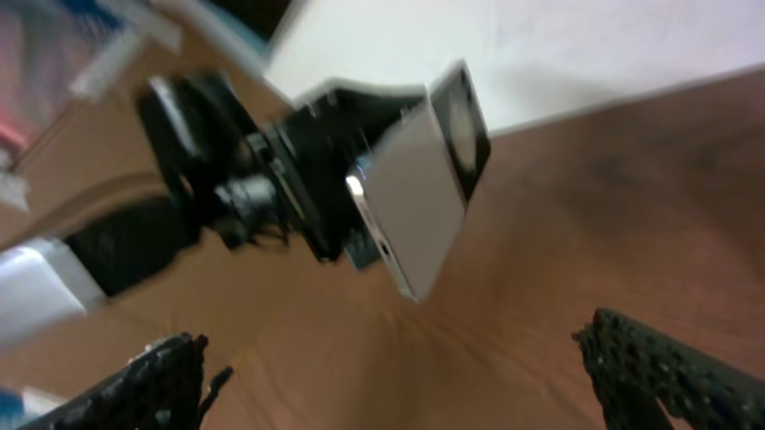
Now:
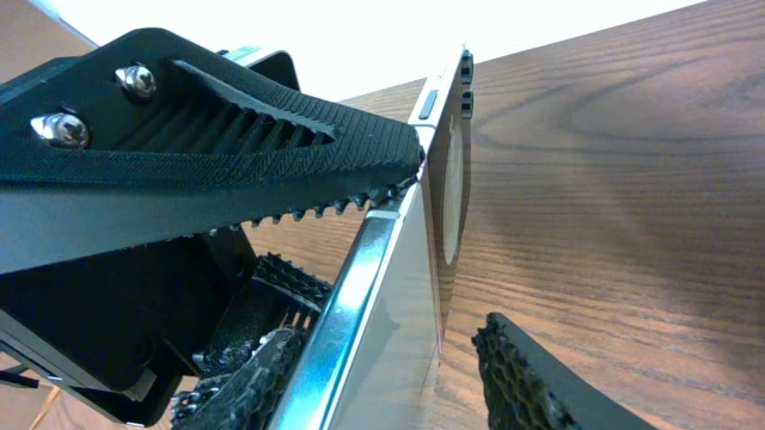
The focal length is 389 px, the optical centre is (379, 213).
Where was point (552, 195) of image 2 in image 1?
[683, 232]
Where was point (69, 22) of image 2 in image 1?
[268, 84]
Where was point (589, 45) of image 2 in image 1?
[737, 85]
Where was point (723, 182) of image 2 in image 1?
out of view
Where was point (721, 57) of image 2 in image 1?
out of view
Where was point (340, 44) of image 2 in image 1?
[478, 92]
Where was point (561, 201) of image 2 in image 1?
[692, 238]
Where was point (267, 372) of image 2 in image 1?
on the gripper
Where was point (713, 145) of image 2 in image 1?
out of view
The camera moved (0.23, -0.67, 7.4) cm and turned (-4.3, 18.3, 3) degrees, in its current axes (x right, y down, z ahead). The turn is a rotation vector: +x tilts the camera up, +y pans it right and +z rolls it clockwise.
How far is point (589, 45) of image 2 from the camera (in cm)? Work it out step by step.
Same point in image 1: (737, 85)
Lens distortion: small
Without the rotation = (737, 85) rotated by (4.3, -18.3, -3) degrees = (554, 67)
Disparity in x = 554 - 589 = -35 px
Pixels from centre = 554 - 379 = 175 px
Depth = (focal length · move right - pixels from centre · move ahead) / disparity = (389 · 0.23 - 175 · 7.4) / (-35) = (89.47 - 1295) / (-35) = -1205.53 / (-35) = 34.4 cm
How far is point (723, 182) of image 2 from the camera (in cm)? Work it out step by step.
Same point in image 1: out of view, so can't triangulate
Estimated depth ≈ 23.5 cm
